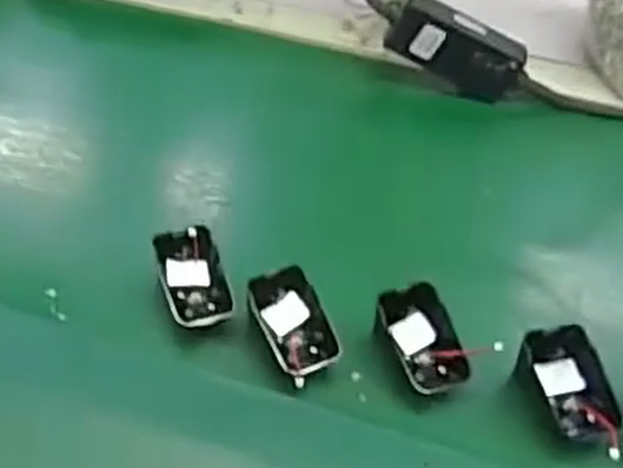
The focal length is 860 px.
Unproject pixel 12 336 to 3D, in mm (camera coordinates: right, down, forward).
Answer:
(-203, 69, 557)

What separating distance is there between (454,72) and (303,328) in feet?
1.071

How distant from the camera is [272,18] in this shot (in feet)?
2.841

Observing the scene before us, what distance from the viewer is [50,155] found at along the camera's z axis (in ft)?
2.269

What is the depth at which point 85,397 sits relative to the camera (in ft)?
1.777

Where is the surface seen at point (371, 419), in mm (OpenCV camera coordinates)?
(33, 115, 558)

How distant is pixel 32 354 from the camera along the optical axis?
1.812 feet

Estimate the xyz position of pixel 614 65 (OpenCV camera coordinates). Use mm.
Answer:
(259, -150, 820)

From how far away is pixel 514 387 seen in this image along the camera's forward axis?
0.595 metres

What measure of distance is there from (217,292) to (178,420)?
90 millimetres

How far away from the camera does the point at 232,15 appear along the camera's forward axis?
85.8cm

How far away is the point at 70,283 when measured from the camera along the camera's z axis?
59.8 centimetres

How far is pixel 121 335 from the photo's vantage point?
0.576 meters

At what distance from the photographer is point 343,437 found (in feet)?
1.768

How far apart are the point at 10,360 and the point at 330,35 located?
0.469 meters
